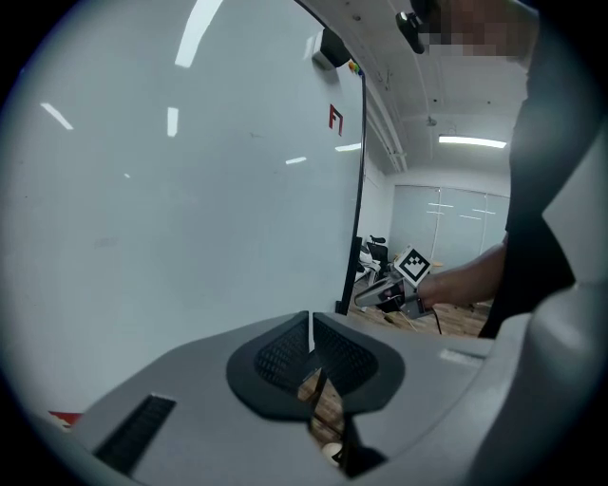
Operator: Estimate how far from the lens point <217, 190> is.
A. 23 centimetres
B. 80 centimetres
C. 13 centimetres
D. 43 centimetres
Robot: C.
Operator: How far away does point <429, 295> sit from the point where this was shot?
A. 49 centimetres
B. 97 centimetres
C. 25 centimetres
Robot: C.
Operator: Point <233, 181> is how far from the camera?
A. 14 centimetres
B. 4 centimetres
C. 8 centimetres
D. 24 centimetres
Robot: A.
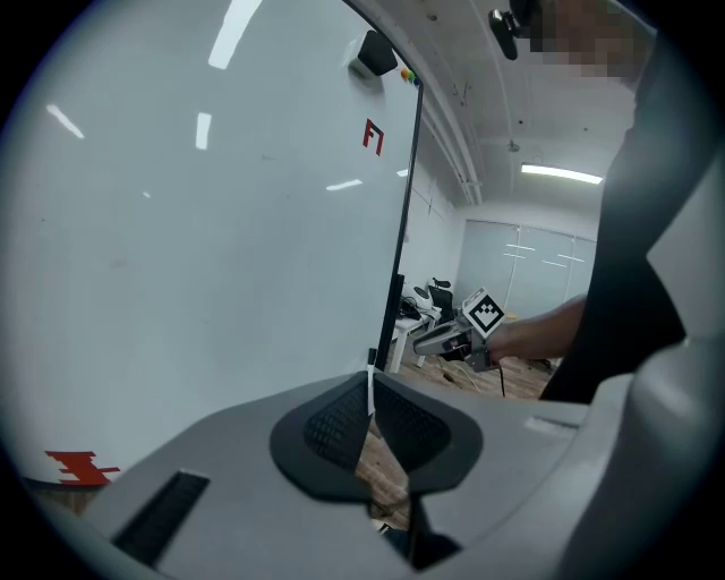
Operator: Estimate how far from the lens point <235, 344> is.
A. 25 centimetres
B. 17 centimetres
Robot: B.
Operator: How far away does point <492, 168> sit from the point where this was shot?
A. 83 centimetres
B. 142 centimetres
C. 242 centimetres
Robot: C.
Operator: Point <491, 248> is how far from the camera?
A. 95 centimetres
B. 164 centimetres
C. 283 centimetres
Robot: C.
